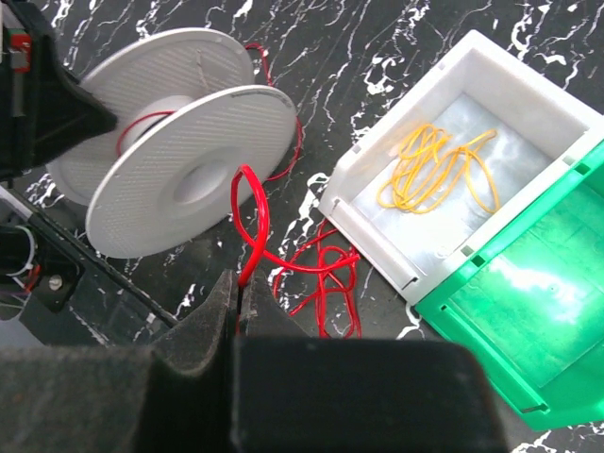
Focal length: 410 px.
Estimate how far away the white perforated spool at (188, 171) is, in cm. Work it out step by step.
Real size ~ 18.1 cm
Edges: (94, 247), (284, 95)
Size in pixels = sqrt((284 - 94)**2 + (247 - 95)**2) = 243 px
Distance from the camera = focal length * real size / size in pixels = 410 * 18.1 / 243 = 30.5 cm
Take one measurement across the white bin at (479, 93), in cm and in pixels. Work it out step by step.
Real size ~ 12.0 cm
Edges: (402, 99), (514, 216)
Size in pixels = sqrt((514 - 402)**2 + (216 - 99)**2) = 162 px
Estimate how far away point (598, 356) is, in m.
0.299
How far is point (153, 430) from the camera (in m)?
0.040
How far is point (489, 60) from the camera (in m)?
0.301
